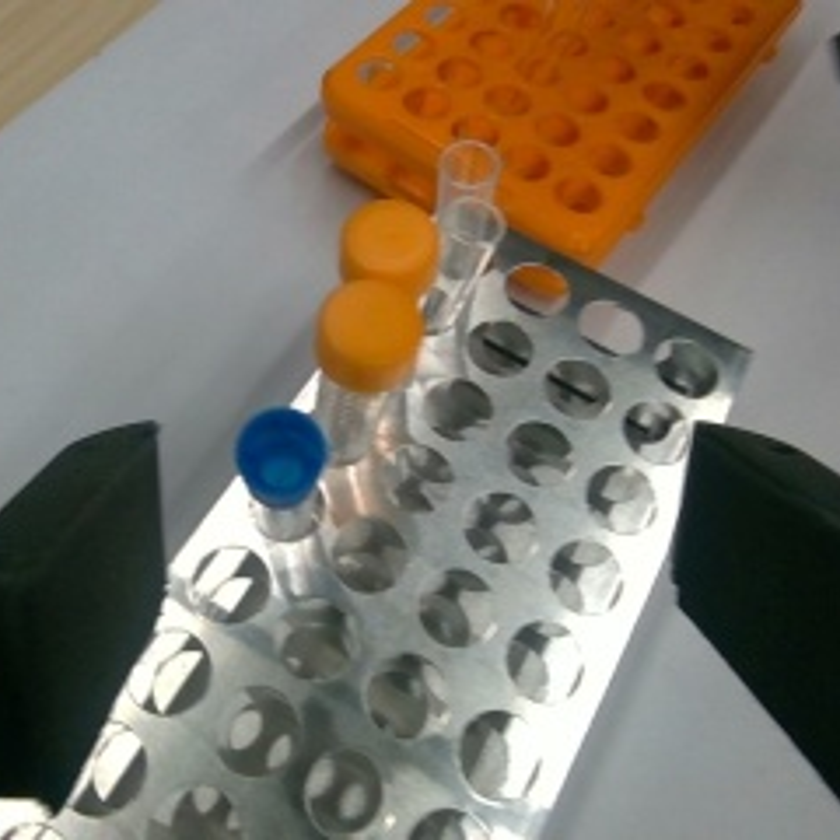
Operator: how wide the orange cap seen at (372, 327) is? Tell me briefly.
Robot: Close to 2.0 centimeters.
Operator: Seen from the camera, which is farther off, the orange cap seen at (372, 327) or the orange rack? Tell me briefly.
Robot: That's the orange rack.
